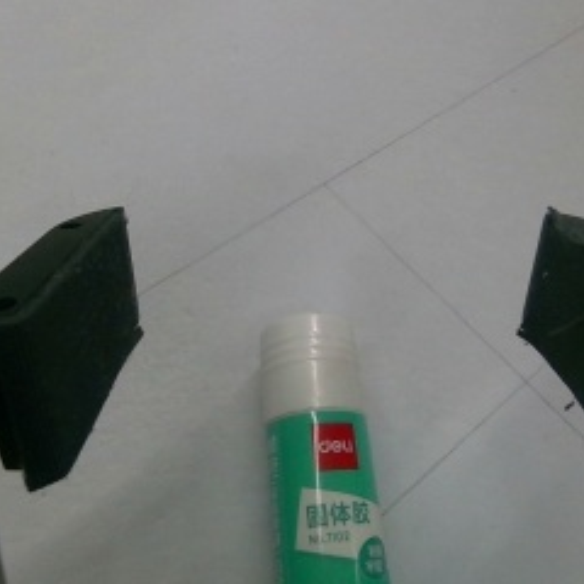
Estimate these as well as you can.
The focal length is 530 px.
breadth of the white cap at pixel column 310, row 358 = 2.3 centimetres
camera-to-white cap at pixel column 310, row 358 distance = 12.7 centimetres
